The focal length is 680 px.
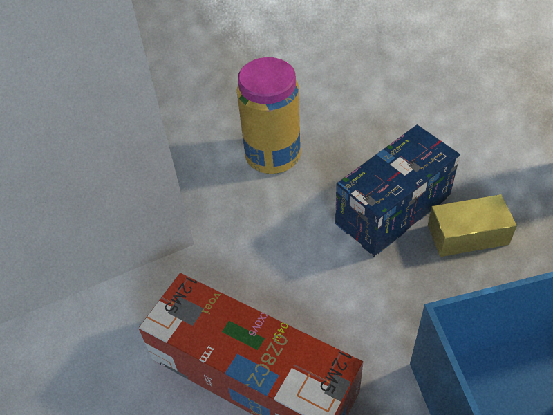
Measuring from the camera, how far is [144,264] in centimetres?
76.1

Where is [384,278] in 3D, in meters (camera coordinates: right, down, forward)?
(0.118, 0.077, 0.735)

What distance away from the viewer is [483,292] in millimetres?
582

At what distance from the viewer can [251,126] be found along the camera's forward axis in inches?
30.38

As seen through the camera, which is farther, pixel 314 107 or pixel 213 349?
pixel 314 107

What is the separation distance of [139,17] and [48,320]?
52.3 cm

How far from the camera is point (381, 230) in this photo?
0.719 metres

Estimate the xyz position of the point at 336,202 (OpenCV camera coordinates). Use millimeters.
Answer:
(67, -6, 748)

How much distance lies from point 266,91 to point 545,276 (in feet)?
1.112

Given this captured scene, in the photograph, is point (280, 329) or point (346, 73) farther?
point (346, 73)

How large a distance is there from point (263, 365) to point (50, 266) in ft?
0.823

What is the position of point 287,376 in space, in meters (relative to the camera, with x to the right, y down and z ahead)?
(0.010, 0.149, 0.596)

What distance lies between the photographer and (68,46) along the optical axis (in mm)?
521

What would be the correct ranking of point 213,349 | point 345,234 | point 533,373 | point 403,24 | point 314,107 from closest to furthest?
point 213,349 → point 533,373 → point 345,234 → point 314,107 → point 403,24

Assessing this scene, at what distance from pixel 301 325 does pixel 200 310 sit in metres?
0.120

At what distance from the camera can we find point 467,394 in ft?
1.732

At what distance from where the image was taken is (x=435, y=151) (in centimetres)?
74.3

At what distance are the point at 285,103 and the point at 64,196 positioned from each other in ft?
0.851

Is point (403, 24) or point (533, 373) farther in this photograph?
point (403, 24)

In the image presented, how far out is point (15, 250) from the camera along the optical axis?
654 millimetres

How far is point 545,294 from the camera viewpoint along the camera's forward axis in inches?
24.15

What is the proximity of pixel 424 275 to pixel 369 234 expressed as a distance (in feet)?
0.249

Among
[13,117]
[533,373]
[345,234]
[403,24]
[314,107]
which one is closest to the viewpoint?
[13,117]
